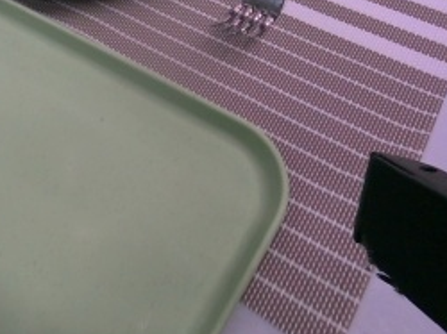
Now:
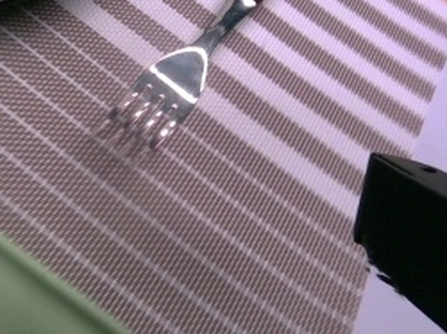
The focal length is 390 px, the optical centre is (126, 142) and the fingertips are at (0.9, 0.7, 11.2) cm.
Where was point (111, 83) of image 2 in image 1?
[219, 7]
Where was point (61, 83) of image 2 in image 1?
[186, 11]
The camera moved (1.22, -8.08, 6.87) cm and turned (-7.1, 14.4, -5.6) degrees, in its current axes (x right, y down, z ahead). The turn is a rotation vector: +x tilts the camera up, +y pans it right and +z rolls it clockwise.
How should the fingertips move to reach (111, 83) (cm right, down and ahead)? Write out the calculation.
Match in image 1: (219, 7)
Lens distortion: small
With the camera's turn undone = (219, 7) rotated by (7.1, -14.4, 5.6) degrees = (137, -39)
Shift in y = -39 − 83 = -122 px
Pixels from centre = -39 − 142 = -181 px
Depth = (focal length × move down − pixels from centre × move ahead) ÷ shift = (390 × (-8.08) − (-181) × 6.87) ÷ (-122) = (-3151.2 − (-1243.47)) ÷ (-122) = -1907.73 ÷ (-122) = 15.6 cm
Right of the camera = (x − centre x) × depth ÷ focal length = (111 − 126) × 15.6 ÷ 390 = -0.6 cm
Down from the camera = (y − centre y) × depth ÷ focal length = (83 − 142) × 15.6 ÷ 390 = -2.4 cm
Offset = (right, down, depth) − fingertips = (-0.6, -2.4, 15.6) − (0.9, 0.7, 11.2) = (-1.5, -3.1, 4.4) cm
Between the fingers? no
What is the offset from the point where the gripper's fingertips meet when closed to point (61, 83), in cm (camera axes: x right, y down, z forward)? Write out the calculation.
Match in image 1: (186, 11)
Lens distortion: small
With the camera's turn undone = (186, 11) rotated by (7.1, -14.4, 5.6) degrees = (103, -42)
Shift in y = -42 − 83 = -125 px
Pixels from centre = -42 − 142 = -184 px
Depth = (focal length × move down − pixels from centre × move ahead) ÷ shift = (390 × (-8.08) − (-184) × 6.87) ÷ (-125) = (-3151.2 − (-1264.08)) ÷ (-125) = -1887.12 ÷ (-125) = 15.1 cm
Right of the camera = (x − centre x) × depth ÷ focal length = (61 − 126) × 15.1 ÷ 390 = -2.5 cm
Down from the camera = (y − centre y) × depth ÷ focal length = (83 − 142) × 15.1 ÷ 390 = -2.3 cm
Offset = (right, down, depth) − fingertips = (-2.5, -2.3, 15.1) − (0.9, 0.7, 11.2) = (-3.4, -3.0, 3.9) cm
Between the fingers? no
